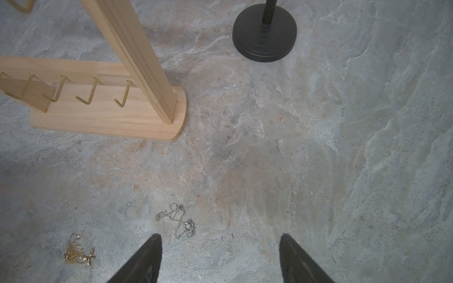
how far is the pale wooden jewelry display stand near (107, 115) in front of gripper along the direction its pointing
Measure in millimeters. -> 188
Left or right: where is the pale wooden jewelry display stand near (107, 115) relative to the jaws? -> left
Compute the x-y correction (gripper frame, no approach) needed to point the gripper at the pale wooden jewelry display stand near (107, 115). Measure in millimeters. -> left by 182 / up by 20
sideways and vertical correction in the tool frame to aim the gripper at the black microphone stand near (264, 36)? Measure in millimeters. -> right by 79 / up by 131
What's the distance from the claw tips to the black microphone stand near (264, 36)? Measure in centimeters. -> 31.8
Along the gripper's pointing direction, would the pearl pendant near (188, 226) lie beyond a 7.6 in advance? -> no
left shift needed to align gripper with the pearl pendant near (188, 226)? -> yes
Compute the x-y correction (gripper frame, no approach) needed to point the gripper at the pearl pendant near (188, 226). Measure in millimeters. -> left by 44 / down by 97
